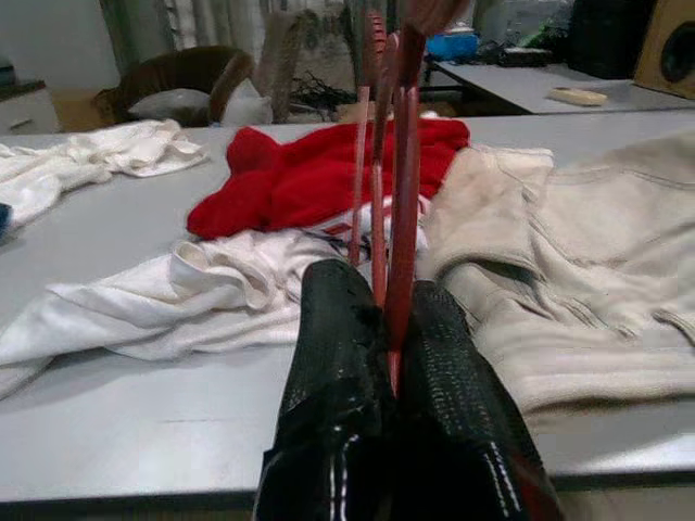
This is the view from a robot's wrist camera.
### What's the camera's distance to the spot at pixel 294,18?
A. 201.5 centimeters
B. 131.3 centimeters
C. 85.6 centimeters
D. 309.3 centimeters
B. 131.3 centimeters

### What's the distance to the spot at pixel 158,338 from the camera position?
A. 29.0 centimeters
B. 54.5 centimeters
A. 29.0 centimeters

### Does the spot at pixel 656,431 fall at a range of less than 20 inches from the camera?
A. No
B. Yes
B. Yes

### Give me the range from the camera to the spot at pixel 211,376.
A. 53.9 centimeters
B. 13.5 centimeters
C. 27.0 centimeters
C. 27.0 centimeters

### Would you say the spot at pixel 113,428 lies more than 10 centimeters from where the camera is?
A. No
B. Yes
B. Yes

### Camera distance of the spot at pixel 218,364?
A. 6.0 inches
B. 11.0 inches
B. 11.0 inches

